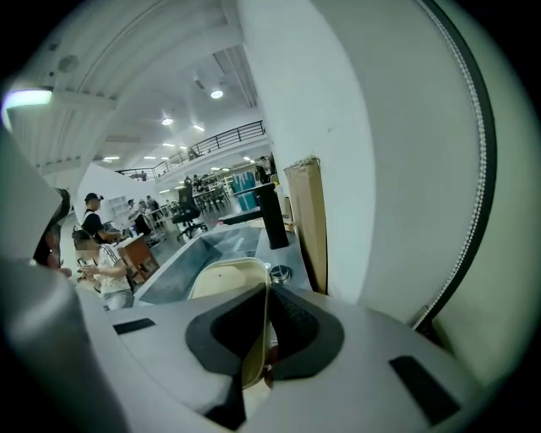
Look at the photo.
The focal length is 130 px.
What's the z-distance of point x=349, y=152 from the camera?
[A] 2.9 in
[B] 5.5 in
A
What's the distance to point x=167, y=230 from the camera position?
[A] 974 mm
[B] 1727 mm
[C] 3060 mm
C
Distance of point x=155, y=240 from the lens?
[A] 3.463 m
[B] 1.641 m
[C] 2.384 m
C
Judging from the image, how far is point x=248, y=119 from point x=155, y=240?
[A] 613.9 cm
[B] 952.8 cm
A
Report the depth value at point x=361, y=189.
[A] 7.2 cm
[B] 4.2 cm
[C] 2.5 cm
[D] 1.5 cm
A
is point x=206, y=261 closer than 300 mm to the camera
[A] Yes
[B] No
B
